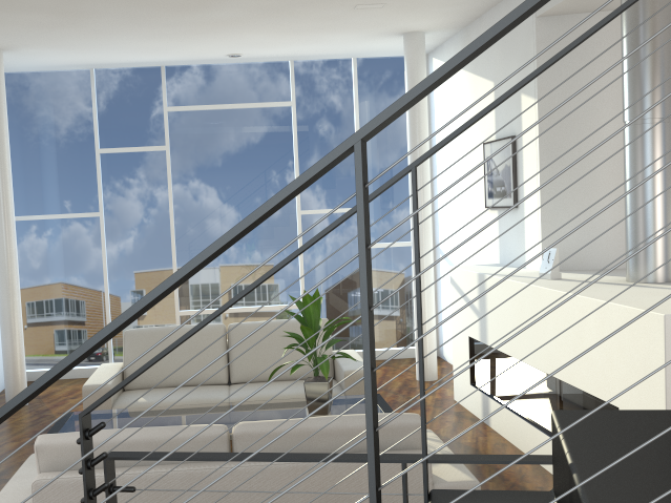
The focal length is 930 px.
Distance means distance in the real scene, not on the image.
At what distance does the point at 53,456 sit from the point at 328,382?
5.37 ft

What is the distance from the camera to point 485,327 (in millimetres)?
5161

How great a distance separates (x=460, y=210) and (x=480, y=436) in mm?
2171

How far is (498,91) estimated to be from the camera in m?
5.76

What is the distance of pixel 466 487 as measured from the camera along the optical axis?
9.92ft

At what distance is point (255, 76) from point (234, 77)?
6.5 inches

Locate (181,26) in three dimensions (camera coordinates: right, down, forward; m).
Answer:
(-0.95, -1.39, 5.75)

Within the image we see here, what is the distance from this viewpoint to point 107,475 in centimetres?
210

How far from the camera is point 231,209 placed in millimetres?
7364

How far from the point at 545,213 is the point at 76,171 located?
3791 millimetres

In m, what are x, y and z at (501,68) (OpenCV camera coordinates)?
(0.98, -1.09, 5.68)

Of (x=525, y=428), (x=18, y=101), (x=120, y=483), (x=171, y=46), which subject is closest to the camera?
(x=120, y=483)

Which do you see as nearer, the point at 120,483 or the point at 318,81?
the point at 120,483

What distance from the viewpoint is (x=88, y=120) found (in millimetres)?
7185

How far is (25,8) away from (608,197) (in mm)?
3294

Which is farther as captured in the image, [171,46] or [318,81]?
[318,81]

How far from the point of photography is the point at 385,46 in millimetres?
6966

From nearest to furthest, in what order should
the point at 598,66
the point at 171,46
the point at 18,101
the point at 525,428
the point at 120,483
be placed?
the point at 120,483
the point at 525,428
the point at 598,66
the point at 171,46
the point at 18,101

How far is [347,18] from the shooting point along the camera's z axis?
582cm

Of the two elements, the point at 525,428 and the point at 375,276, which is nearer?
the point at 525,428

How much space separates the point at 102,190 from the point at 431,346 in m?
2.82

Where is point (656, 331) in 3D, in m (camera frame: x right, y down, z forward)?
(1.08, 0.27, 3.21)

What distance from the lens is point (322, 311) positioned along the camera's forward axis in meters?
7.50
